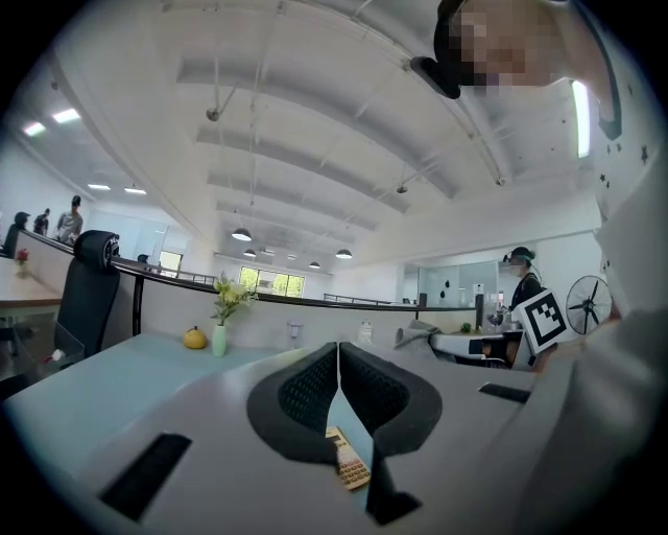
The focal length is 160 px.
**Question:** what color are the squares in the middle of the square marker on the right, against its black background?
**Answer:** white

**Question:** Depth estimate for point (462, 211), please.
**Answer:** Point (462, 211) appears at a camera distance of 306 cm.

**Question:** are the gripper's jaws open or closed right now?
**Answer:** the jaws look closed or almost closed, with their tips together.

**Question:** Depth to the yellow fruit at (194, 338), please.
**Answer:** The z-distance from the camera to the yellow fruit at (194, 338) is 47 cm.

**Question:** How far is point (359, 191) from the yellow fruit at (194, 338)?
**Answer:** The distance of point (359, 191) from the yellow fruit at (194, 338) is about 398 cm.

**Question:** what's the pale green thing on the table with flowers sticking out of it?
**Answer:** it's a vase.

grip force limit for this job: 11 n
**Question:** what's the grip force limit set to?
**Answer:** 11 n

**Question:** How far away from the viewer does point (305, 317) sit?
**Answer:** The camera's distance to point (305, 317) comes out to 79 cm.

